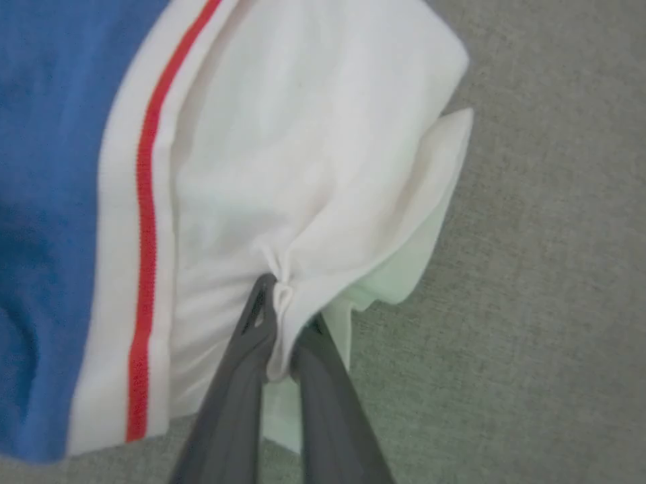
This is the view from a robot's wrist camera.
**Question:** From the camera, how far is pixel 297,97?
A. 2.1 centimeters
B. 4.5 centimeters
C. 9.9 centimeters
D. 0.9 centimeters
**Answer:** C

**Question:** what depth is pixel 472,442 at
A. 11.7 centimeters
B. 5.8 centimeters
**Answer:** A

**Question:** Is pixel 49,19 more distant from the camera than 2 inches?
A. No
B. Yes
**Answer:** B

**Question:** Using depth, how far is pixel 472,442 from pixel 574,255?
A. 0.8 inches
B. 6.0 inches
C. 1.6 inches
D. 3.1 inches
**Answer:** D

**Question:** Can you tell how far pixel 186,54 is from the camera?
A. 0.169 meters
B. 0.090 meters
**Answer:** B

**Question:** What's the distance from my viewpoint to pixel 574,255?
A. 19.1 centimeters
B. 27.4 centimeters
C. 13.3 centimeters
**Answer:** C

